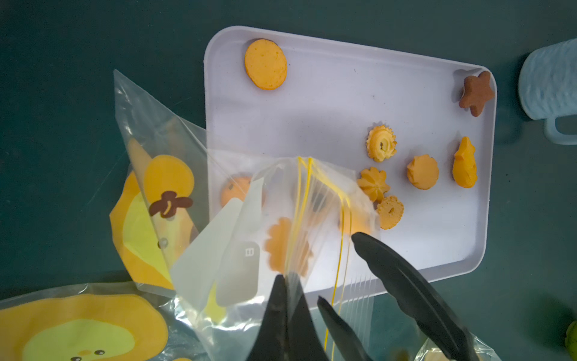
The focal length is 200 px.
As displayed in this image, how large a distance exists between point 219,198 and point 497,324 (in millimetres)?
485

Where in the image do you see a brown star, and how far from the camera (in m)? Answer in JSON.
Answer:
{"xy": [477, 92], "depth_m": 0.262}

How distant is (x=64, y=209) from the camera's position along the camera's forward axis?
0.164m

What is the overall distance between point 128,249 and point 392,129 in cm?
29.7

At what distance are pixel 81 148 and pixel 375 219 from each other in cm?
29.0

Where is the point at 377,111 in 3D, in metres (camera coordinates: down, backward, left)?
(-0.069, -0.238, -0.108)

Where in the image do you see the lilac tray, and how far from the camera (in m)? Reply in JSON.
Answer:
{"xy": [328, 103], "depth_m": 0.219}

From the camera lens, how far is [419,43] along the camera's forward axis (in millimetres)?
249

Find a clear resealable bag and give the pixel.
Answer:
(238, 218)

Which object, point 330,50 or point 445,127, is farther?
point 445,127

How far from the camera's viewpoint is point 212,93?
18.6 cm

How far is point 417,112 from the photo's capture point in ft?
0.835

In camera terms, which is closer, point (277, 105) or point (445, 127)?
point (277, 105)

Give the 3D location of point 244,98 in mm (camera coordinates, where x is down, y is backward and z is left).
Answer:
(-68, -195, 39)

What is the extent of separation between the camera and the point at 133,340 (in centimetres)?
17.7

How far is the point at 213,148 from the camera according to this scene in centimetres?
18.7

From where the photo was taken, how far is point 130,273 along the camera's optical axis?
17.6 centimetres

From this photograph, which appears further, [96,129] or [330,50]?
[330,50]

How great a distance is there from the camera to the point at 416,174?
24.8 cm

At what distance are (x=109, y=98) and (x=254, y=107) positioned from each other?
12.0 cm
